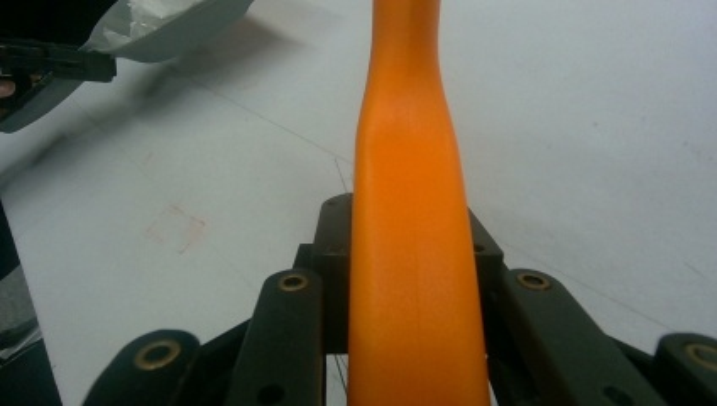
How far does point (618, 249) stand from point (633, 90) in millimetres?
98

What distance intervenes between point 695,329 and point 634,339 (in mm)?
20

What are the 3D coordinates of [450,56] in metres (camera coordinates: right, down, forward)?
(0.065, -0.102, 0.255)

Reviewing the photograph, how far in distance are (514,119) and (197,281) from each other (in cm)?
20.4

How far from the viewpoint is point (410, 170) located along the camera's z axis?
3.19 inches

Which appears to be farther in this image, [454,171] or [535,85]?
[535,85]

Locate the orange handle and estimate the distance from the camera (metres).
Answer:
(415, 210), 0.077 metres

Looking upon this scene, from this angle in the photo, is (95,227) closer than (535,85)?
No

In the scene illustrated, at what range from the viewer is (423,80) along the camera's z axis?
9.1 cm

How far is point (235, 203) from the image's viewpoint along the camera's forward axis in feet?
0.780

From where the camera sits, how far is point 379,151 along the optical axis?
83 millimetres

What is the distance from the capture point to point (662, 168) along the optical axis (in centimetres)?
16.7

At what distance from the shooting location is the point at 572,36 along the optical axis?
232mm

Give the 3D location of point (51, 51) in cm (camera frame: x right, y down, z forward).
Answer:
(-23.8, -11.7, 28.4)

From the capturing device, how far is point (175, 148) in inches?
11.64

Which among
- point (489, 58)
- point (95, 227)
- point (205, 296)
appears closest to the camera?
point (205, 296)

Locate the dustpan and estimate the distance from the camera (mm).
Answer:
[169,26], 273 mm

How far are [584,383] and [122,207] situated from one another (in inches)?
11.99

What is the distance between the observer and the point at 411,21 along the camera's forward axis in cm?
9.3
